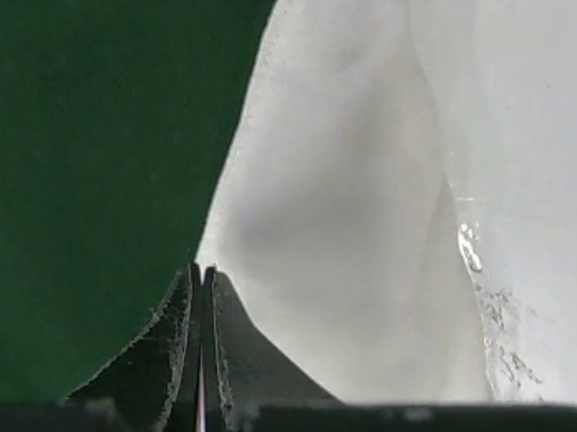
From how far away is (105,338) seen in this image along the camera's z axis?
0.597ft

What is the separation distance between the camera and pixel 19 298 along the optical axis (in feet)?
0.602

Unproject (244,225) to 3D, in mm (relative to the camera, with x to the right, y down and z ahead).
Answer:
(-12, 3, 172)

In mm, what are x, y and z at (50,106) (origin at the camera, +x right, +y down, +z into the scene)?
(-65, -30, 170)

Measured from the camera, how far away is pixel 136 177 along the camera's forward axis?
6.78 inches

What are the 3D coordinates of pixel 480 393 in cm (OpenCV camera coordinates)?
(5.0, 4.7, 17.9)

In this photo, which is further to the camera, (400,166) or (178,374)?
(400,166)

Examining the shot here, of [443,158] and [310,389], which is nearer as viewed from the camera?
[310,389]

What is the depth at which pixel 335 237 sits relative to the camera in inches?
6.77

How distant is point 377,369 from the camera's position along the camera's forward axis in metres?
0.180

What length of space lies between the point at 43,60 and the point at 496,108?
0.385ft

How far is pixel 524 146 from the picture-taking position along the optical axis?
0.548 feet

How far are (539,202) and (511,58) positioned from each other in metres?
0.036

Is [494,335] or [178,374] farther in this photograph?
[494,335]

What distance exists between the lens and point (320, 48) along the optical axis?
16.2cm

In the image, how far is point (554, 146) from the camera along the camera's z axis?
0.166m

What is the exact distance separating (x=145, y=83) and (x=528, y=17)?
9.6 centimetres

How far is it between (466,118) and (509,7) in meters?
0.028

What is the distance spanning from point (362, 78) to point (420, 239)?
44 millimetres

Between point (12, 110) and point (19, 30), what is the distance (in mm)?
22

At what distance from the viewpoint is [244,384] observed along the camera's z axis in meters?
0.084
